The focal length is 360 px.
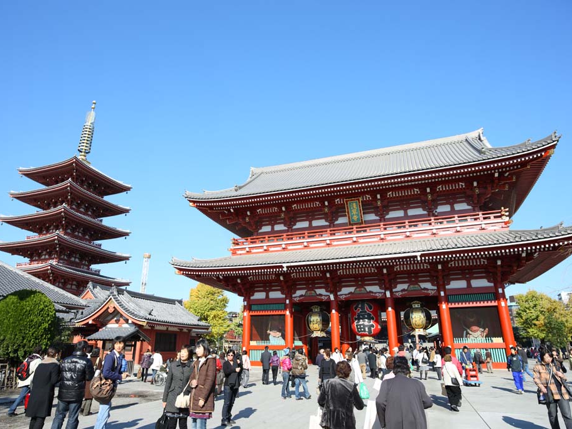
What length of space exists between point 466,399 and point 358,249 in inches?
378

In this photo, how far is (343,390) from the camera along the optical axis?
510 centimetres

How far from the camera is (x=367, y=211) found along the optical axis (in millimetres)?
21499

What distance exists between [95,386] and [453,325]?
16.7 meters

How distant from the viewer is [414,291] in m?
19.1

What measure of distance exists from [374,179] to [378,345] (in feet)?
106

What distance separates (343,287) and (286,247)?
4.03 m

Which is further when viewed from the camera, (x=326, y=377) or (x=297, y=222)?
(x=297, y=222)

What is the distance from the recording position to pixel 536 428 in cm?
737

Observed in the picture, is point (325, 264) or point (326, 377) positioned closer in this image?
point (326, 377)

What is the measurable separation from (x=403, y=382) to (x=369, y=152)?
82.2 feet

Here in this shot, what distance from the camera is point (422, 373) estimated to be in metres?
17.1

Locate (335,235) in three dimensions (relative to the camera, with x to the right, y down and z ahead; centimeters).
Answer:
(291, 126, 2118)

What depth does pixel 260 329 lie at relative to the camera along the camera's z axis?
21.2 meters

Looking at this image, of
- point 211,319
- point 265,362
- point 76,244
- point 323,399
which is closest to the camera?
point 323,399

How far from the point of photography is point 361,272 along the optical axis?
19.7 meters

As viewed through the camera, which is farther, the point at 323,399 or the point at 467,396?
the point at 467,396

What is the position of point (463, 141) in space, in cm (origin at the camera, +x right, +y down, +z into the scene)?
(1242, -513, 2542)

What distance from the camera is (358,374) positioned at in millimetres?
9387

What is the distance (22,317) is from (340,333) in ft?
54.1

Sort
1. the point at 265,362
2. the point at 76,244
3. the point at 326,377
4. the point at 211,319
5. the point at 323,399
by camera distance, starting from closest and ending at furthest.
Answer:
1. the point at 323,399
2. the point at 326,377
3. the point at 265,362
4. the point at 76,244
5. the point at 211,319

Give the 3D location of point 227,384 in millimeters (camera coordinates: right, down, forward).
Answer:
(-1359, 3960, 8350)

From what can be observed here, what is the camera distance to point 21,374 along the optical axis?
30.5ft
